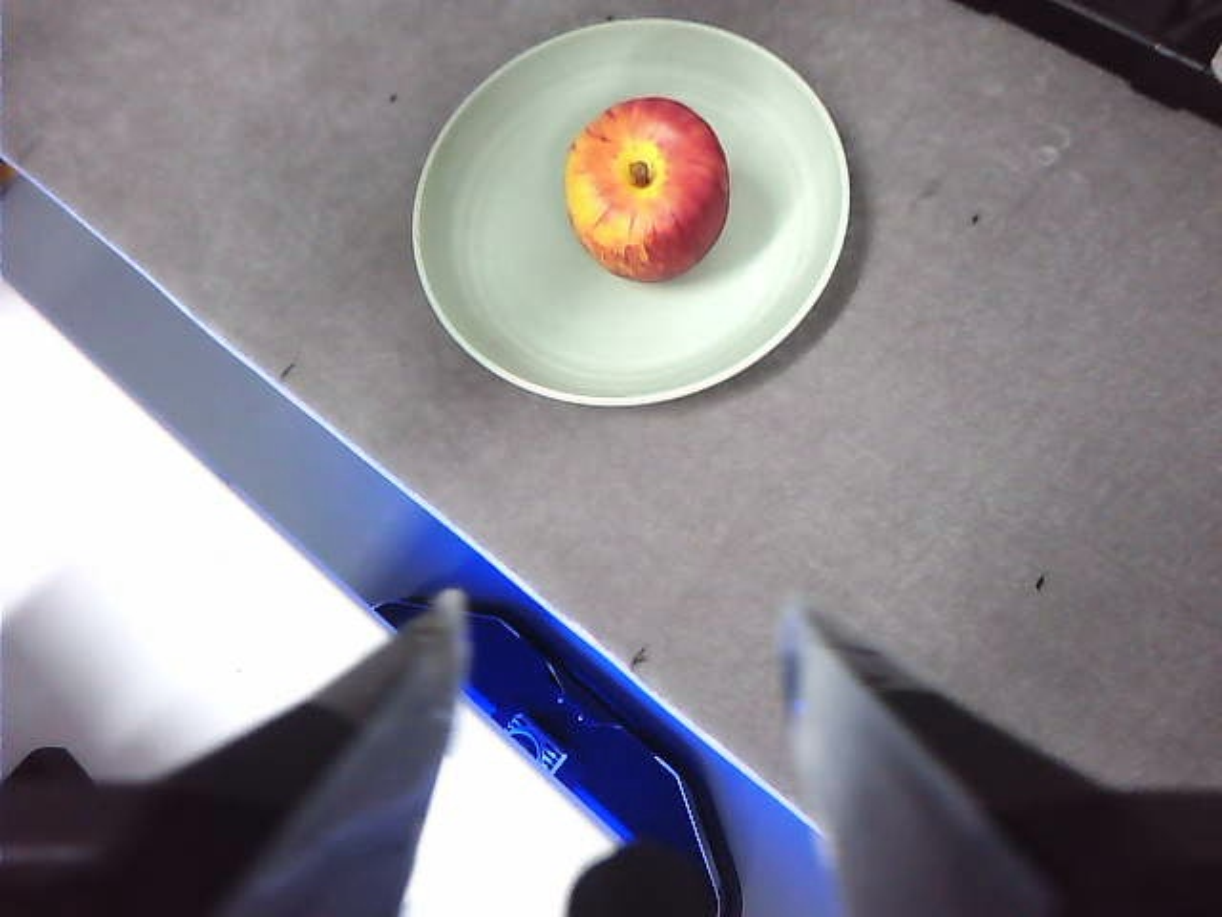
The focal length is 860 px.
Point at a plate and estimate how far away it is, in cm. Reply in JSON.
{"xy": [499, 251], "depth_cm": 42.3}
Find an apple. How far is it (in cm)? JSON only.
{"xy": [648, 188], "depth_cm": 34.9}
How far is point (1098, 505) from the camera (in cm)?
34.8
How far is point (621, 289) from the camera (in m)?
0.407
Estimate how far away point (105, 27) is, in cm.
50.3
